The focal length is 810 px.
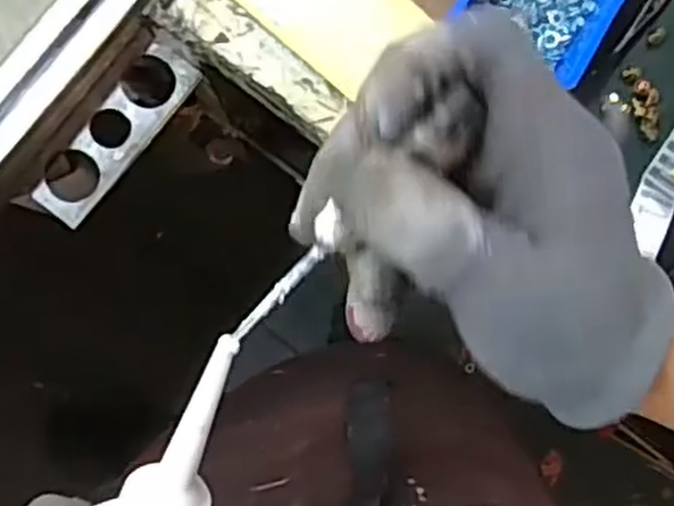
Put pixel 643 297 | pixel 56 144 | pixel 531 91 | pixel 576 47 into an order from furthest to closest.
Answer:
pixel 56 144, pixel 576 47, pixel 643 297, pixel 531 91

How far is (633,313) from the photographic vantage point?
0.733 feet

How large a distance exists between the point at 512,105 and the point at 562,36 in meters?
0.384

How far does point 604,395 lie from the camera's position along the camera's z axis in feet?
0.752

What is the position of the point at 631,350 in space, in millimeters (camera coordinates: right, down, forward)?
(83, 27, 222)

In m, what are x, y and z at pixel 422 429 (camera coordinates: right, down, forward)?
(0.050, 0.102, 0.467)

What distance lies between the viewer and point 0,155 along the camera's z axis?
1.895ft

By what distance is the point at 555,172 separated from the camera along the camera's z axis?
8.22 inches

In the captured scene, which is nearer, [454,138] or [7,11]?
[454,138]

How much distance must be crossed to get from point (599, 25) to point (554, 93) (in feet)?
1.198

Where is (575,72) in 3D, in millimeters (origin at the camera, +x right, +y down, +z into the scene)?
(158, -119, 526)

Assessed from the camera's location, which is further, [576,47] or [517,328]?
[576,47]

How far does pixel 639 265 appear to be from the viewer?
8.91 inches

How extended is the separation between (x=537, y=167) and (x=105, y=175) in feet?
1.553

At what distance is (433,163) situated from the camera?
0.690 feet

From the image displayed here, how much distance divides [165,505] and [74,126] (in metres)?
0.411

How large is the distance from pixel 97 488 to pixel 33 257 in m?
0.241

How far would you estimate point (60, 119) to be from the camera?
1.974ft

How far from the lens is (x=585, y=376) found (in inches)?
8.76

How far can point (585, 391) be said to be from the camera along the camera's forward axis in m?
0.227

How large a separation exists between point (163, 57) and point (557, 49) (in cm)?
29.1

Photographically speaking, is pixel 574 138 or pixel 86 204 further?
pixel 86 204

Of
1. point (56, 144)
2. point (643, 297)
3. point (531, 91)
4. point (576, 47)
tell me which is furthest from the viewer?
point (56, 144)
